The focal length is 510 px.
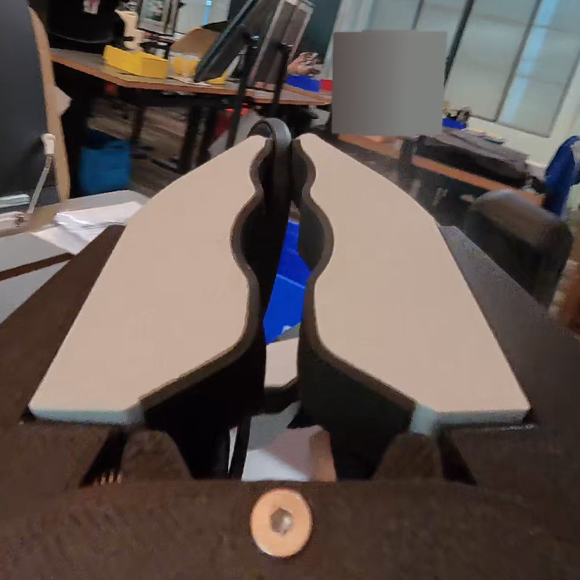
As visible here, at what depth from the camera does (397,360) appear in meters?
0.074

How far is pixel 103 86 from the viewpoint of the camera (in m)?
2.671

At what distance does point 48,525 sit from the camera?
56 mm

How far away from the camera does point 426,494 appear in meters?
0.058

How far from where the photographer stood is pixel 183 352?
0.075 m

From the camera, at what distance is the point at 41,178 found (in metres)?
0.474

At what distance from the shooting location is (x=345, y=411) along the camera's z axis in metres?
0.077

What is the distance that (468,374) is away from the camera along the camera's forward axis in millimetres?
72

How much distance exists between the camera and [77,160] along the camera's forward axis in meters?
2.684

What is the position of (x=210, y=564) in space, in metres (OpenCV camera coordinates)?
(-0.007, 0.024, 0.054)
